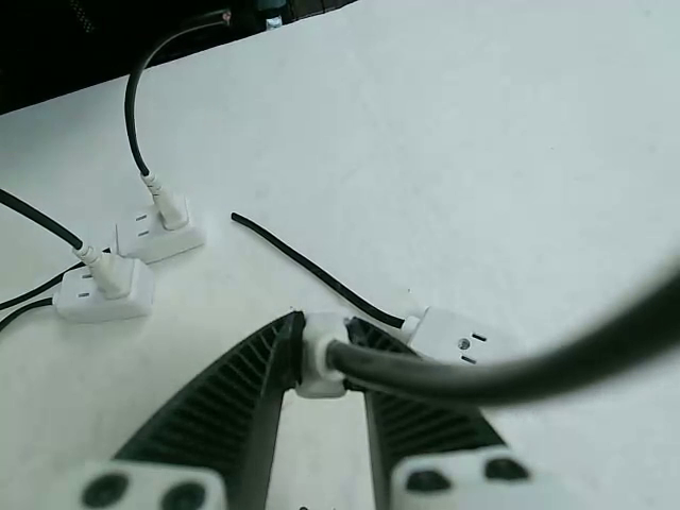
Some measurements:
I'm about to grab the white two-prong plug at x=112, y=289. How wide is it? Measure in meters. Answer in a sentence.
The real-world width of the white two-prong plug at x=112, y=289 is close to 0.053 m.
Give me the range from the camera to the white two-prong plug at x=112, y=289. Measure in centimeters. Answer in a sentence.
The white two-prong plug at x=112, y=289 has a depth from the camera of 25.6 cm.
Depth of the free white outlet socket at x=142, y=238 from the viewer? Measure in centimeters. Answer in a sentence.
Looking through the camera, the free white outlet socket at x=142, y=238 is about 27.8 cm away.
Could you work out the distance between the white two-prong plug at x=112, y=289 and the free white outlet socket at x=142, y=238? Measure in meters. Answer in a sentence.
Between the white two-prong plug at x=112, y=289 and the free white outlet socket at x=142, y=238, the distance is 0.036 m.
